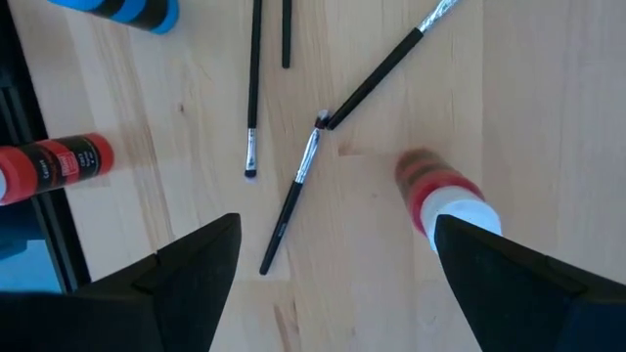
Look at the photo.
**Question:** If the image is cropped to the columns between its right edge and the blue bottle located at (151, 15)'s center, is the small red paint bottle located at (44, 165)'s center inside the crop?
**Answer:** No

**Question:** If the arm slides the small red paint bottle located at (44, 165) to the right in the image, does that move it away from or toward the blue bottle located at (151, 15)?
**Answer:** Toward

**Question:** Tearing strips off a print of this image starting at its top, which of the small red paint bottle located at (44, 165) or the blue bottle located at (151, 15) is torn away first?
**Answer:** The blue bottle

**Question:** Reading the image line by line, starting at the top like a page of text, which of the small red paint bottle located at (44, 165) or the blue bottle located at (151, 15) comes later?
**Answer:** The small red paint bottle

